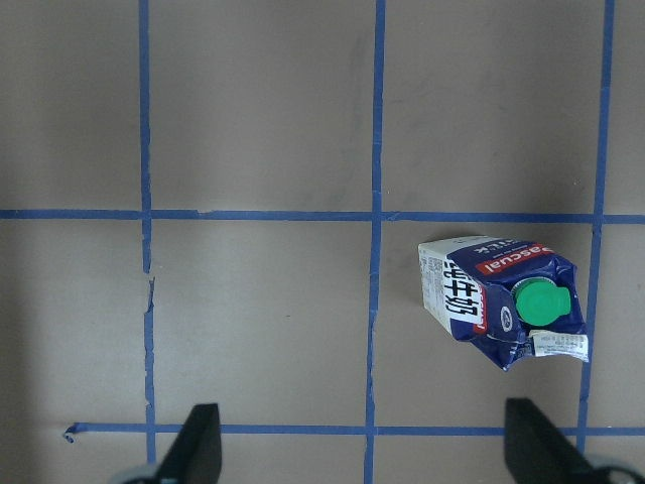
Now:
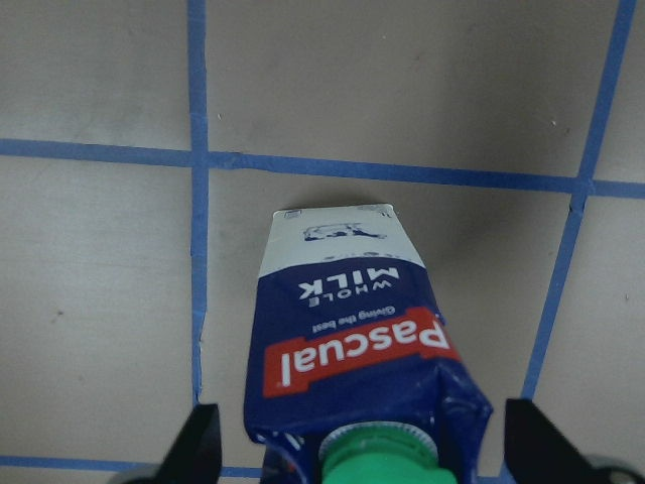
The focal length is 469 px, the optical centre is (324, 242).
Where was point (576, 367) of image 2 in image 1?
[616, 337]
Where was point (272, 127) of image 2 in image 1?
[417, 196]
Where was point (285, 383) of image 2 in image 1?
[491, 271]
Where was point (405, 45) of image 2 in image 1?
[487, 149]
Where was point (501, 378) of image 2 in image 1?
hidden
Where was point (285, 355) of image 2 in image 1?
[486, 265]
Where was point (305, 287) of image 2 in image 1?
[478, 250]
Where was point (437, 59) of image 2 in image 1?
[505, 155]
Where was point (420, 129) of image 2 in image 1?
[500, 192]
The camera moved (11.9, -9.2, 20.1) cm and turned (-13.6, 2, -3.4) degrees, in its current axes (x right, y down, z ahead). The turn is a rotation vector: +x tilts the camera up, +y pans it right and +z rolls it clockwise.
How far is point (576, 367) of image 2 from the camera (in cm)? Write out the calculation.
In image 1: (616, 337)
Lens distortion: small
Corrected for the turn = (616, 337) rotated by (13.6, -2, 3.4) degrees = (585, 240)
Shift in y = 240 - 367 = -127 px
Pixels from centre = 240 - 242 = -2 px
Depth = (focal length * move down - pixels from centre * move ahead) / shift = (469 * (-9.2) - (-2) * 20.1) / (-127) = (-4314.8 - (-40.2)) / (-127) = -4274.6 / (-127) = 33.7 cm
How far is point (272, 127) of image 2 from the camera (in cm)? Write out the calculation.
In image 1: (417, 196)
Lens distortion: small
Corrected for the turn = (417, 196) rotated by (13.6, -2, 3.4) degrees = (411, 85)
Shift in x = 411 - 272 = 139 px
Pixels from centre = 411 - 324 = 87 px
Depth = (focal length * move right - pixels from centre * move ahead) / shift = (469 * 11.9 - 87 * 20.1) / 139 = (5581.1 - 1748.7) / 139 = 3832.4 / 139 = 27.6 cm
